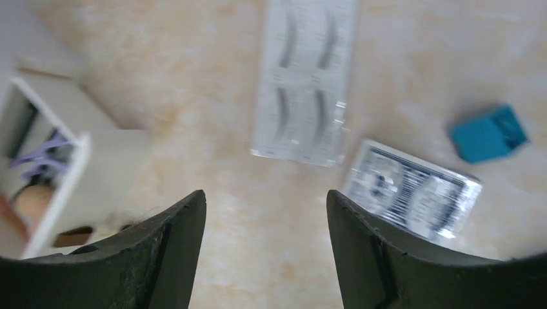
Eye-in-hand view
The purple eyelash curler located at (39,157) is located 34.1cm from the end effector's fingertips.
